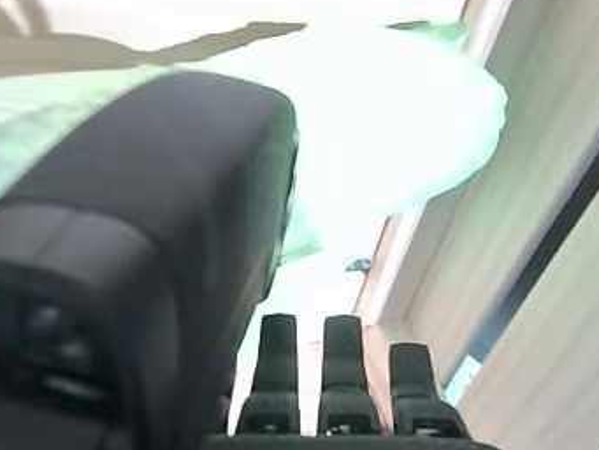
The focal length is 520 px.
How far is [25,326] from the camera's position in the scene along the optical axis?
0.048 m

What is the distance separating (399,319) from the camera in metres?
0.283

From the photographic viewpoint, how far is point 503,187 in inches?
8.87

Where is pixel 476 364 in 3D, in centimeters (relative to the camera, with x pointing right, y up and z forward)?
(8.2, -6.6, 24.3)

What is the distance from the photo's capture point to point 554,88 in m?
0.203

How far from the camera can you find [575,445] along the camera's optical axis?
199 mm

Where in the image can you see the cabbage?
(378,127)

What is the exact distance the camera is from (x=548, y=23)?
0.201 m

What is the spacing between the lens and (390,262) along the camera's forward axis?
0.270 metres

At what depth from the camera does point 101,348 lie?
48 mm

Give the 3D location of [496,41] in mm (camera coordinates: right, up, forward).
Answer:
(73, 67, 209)
